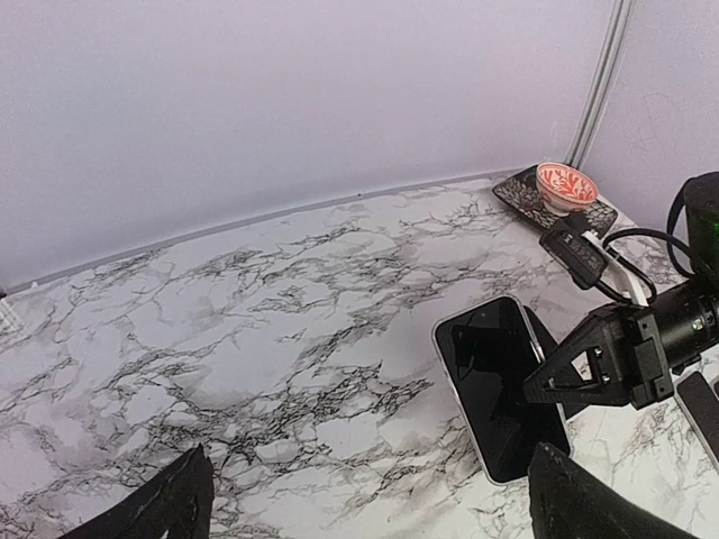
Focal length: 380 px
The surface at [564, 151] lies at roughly 761 millimeters from the camera.
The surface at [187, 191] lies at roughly 488 millimeters from the camera.
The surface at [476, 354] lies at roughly 290 millimeters from the camera.
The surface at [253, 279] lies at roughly 456 millimeters from the camera.
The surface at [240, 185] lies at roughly 523 millimeters from the camera.
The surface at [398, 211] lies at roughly 569 millimeters from the camera.
